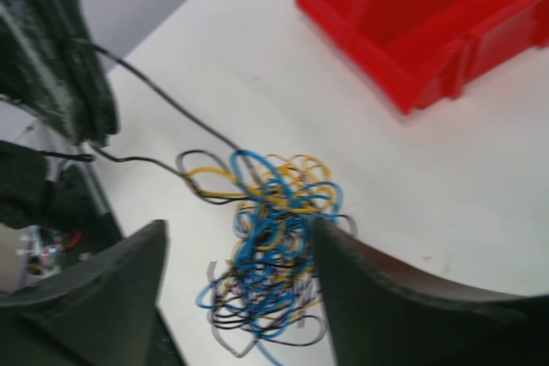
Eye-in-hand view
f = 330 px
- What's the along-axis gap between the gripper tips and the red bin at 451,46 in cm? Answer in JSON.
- {"estimate_cm": 17.5}
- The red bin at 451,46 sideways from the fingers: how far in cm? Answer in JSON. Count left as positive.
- {"left_cm": -17.2}
